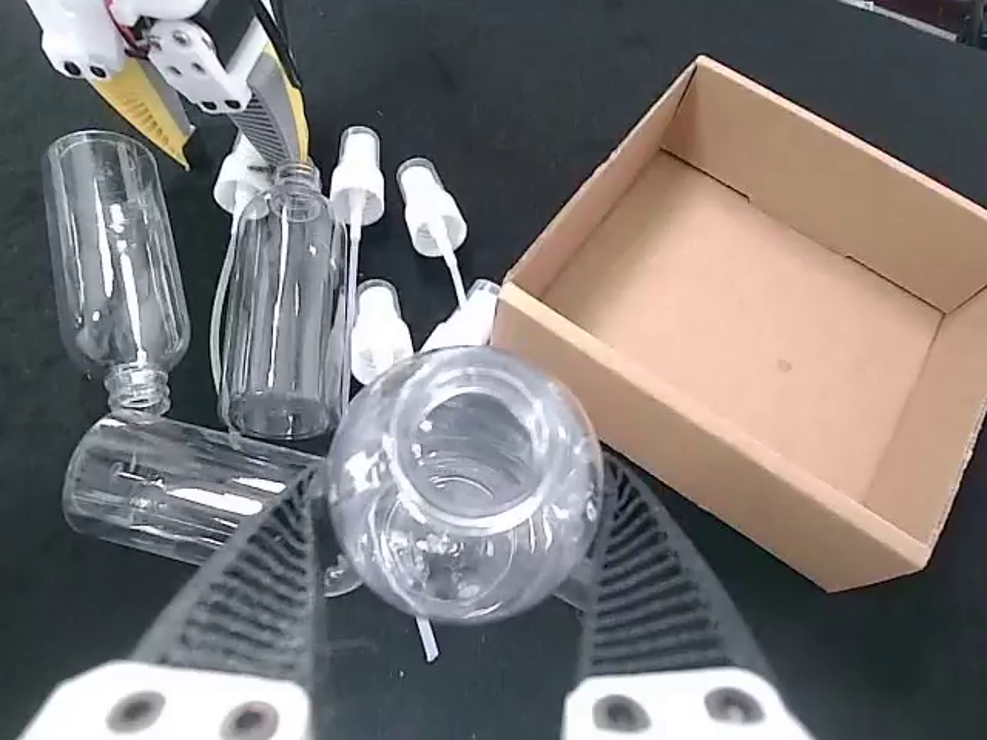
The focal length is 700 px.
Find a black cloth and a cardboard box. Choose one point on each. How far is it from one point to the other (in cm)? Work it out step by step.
Black cloth: at (512, 91), depth: about 32.5 cm
Cardboard box: at (756, 299), depth: about 29.6 cm
Gap across the image: about 14.2 cm
Depth gap = 32.5 - 29.6 = 2.9 cm
Total distance = sqrt(gap across the image^2 + depth gap^2) = sqrt(14.2^2 + 2.9^2) = 14.5 cm
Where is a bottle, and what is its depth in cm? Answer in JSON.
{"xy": [114, 262], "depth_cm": 25.0}
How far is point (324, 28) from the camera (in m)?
0.329
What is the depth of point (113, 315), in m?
0.242
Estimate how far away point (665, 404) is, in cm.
22.0
